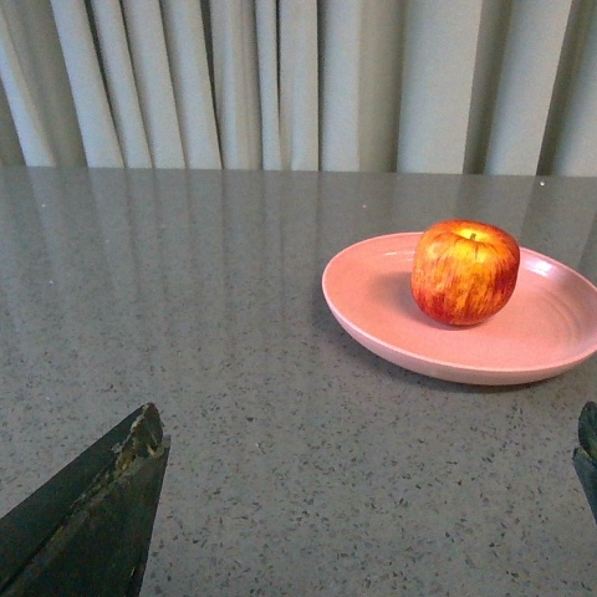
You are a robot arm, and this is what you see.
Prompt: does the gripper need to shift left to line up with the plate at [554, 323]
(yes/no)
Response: no

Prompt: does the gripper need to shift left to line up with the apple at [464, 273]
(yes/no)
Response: no

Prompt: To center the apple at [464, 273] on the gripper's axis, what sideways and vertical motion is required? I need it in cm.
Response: right 8.3 cm, down 6.7 cm

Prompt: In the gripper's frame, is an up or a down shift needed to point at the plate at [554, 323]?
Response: down

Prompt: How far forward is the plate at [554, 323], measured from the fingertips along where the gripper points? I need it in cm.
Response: ~21.8 cm

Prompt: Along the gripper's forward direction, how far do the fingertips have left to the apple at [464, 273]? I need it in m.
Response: ~0.199 m

